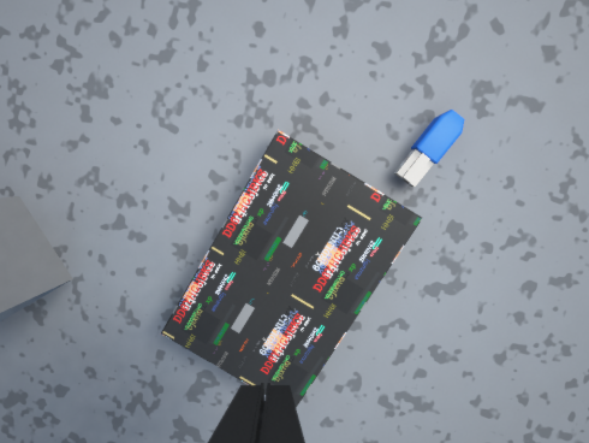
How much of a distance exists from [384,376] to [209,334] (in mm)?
102

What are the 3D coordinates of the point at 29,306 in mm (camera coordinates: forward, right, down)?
(212, -156, 50)

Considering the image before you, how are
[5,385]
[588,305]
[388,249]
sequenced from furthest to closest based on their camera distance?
[5,385]
[588,305]
[388,249]

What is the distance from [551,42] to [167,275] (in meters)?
0.233

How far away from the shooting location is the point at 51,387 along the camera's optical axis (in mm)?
219

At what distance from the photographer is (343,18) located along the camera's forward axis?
18.3cm

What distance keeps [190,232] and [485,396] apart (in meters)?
0.191

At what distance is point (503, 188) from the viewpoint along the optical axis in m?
0.191

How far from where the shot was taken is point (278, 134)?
0.171 metres

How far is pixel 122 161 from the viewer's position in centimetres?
19.8

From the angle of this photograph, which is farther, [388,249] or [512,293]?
[512,293]

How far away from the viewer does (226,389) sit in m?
0.214

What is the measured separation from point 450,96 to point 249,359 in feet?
0.556

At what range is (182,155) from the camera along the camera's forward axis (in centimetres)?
19.6

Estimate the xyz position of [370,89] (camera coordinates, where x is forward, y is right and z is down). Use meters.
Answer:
(0.187, 0.039, -0.068)

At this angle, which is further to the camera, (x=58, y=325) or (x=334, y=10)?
(x=58, y=325)

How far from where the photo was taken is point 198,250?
0.203 m
